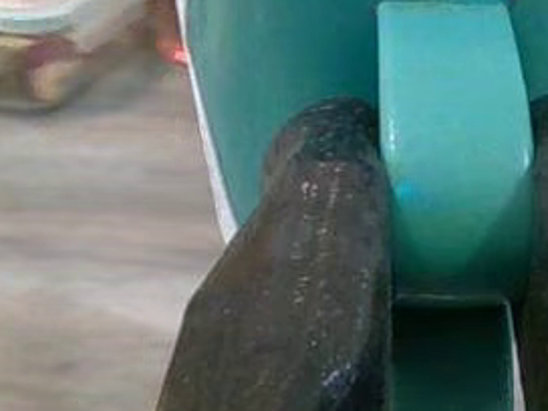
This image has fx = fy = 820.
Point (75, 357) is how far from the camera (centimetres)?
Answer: Somewhere near 30 centimetres.
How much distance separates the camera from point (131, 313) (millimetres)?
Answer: It's roughly 321 millimetres from the lens.
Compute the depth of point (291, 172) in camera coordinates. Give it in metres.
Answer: The depth is 0.08 metres.
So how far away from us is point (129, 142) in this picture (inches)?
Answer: About 17 inches from the camera.
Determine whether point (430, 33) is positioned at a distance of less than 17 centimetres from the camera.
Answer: yep
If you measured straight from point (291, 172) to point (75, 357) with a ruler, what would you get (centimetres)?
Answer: approx 24 centimetres
